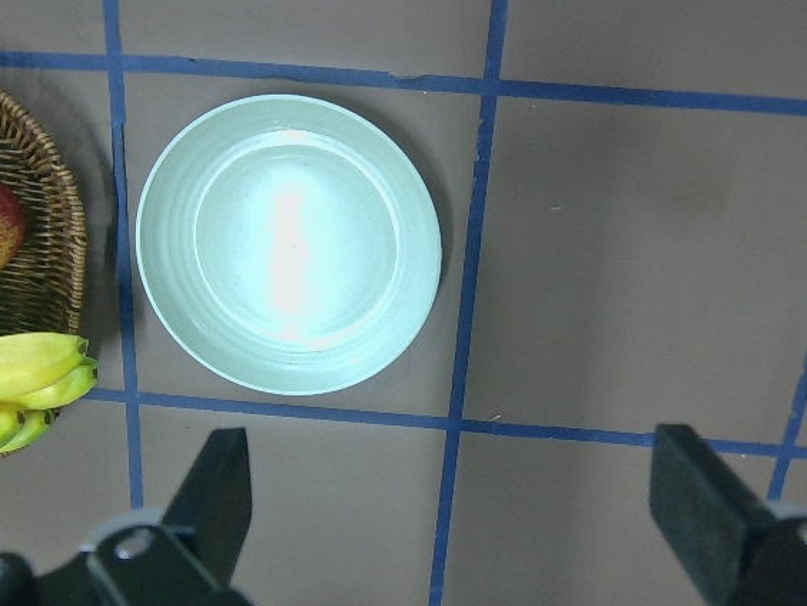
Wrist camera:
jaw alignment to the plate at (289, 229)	left by 0.091 m, up by 0.011 m
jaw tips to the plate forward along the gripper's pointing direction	0.288 m
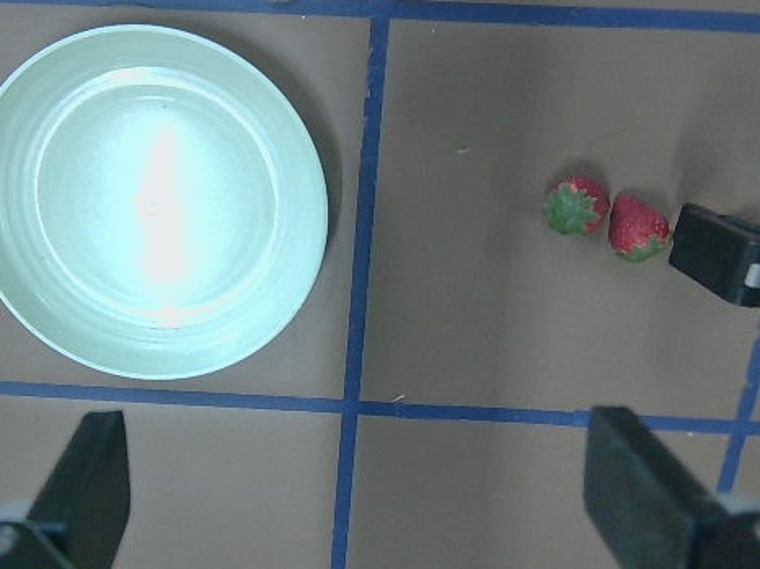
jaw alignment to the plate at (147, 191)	left by 0.103 m, up by 0.009 m
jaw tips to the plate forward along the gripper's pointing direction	0.272 m
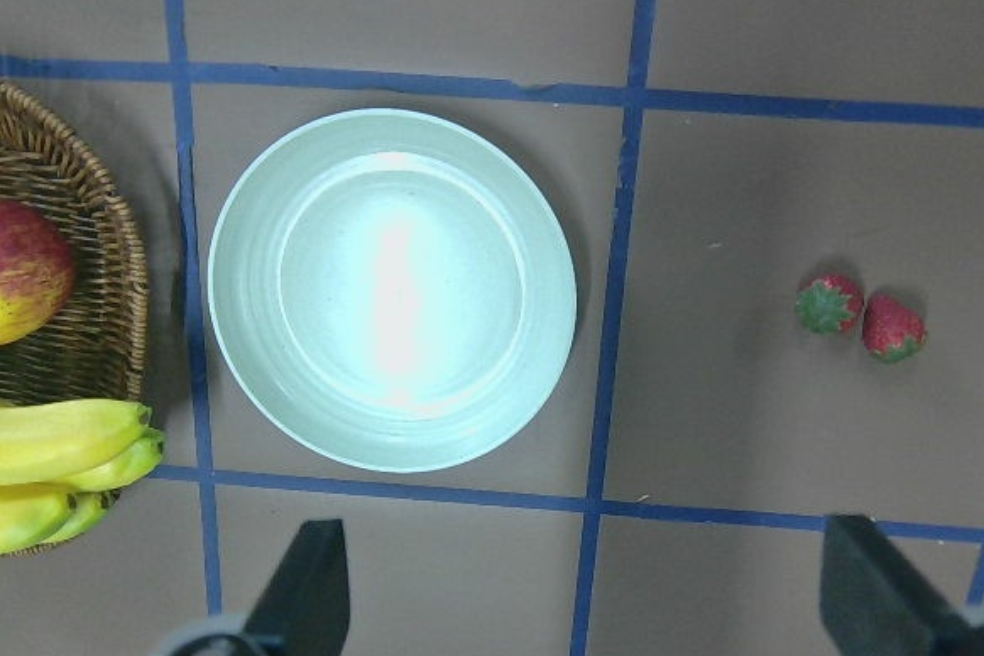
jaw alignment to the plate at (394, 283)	left by 0.090 m, up by 0.013 m
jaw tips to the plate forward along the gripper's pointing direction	0.281 m
